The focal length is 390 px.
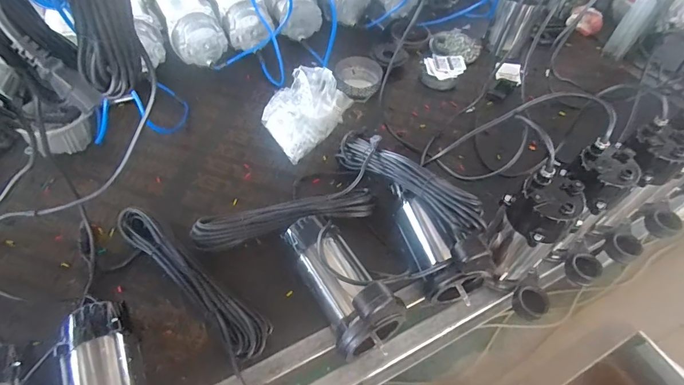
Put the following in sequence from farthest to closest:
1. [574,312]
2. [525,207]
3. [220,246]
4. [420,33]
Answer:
[574,312] → [420,33] → [220,246] → [525,207]

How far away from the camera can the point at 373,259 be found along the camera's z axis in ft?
2.512

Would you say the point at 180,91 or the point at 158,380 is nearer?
the point at 158,380

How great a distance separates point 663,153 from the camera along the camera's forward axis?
625 mm

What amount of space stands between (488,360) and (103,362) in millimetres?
1234

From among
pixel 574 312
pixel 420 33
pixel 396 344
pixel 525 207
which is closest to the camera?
pixel 525 207

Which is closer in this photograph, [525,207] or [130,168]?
[525,207]

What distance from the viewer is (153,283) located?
692 millimetres

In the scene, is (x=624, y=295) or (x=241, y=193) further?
(x=624, y=295)

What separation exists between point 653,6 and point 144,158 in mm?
1303

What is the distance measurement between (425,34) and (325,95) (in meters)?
0.461

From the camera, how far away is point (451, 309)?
0.674 metres

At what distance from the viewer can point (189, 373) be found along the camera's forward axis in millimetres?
605

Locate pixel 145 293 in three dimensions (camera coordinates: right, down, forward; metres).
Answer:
(-0.344, 0.176, 0.683)

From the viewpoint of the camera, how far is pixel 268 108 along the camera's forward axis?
896mm

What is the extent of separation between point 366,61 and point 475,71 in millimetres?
288

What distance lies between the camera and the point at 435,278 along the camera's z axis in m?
0.633

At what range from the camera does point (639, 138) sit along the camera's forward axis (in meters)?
0.638

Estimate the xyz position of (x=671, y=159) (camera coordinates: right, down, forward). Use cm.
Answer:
(52.7, -5.3, 62.3)

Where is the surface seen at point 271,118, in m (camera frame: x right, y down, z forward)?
(-0.160, -0.169, 0.889)

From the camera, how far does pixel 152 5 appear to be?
1.045 metres

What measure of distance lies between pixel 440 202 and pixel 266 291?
0.364 meters

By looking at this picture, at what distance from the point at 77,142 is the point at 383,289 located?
73.3cm
